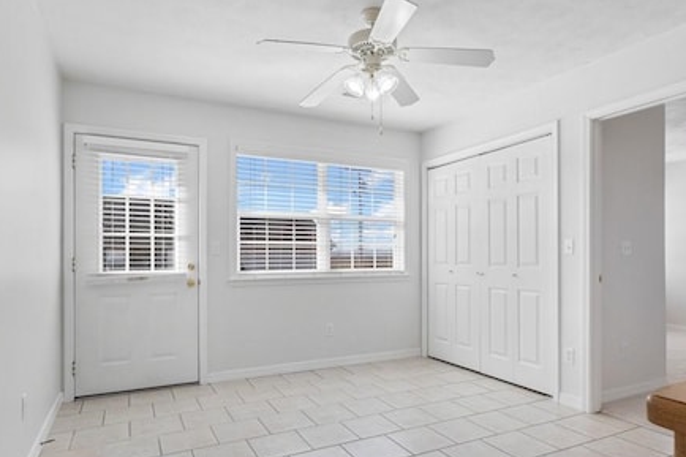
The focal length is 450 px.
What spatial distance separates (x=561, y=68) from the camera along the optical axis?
11.3 ft

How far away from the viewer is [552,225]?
359 centimetres

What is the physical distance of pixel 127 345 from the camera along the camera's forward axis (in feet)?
12.0

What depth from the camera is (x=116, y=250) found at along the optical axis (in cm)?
369

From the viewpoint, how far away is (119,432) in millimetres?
2813

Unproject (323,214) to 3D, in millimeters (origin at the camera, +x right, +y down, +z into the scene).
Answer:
(-205, -133, 4576)

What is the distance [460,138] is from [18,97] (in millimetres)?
3650

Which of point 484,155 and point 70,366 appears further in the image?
point 484,155

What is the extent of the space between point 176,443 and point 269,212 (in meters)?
2.24

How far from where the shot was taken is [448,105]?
424 cm

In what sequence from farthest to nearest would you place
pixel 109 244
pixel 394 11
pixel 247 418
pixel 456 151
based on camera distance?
pixel 456 151
pixel 109 244
pixel 247 418
pixel 394 11

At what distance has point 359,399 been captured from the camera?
349 cm

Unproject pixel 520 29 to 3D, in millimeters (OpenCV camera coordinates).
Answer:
(1073, -1198, 2851)

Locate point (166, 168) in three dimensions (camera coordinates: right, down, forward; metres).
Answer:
(-1.53, -0.51, 3.93)

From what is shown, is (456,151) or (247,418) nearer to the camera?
(247,418)

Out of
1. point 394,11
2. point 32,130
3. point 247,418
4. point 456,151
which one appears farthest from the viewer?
point 456,151

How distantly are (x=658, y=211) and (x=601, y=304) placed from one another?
1217 millimetres

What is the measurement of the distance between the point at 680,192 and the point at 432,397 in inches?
230

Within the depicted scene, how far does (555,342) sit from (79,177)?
13.0ft

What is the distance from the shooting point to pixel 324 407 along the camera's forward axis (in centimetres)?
331

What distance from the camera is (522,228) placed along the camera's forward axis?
153 inches

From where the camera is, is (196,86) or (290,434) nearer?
(290,434)

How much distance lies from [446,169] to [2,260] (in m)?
3.91
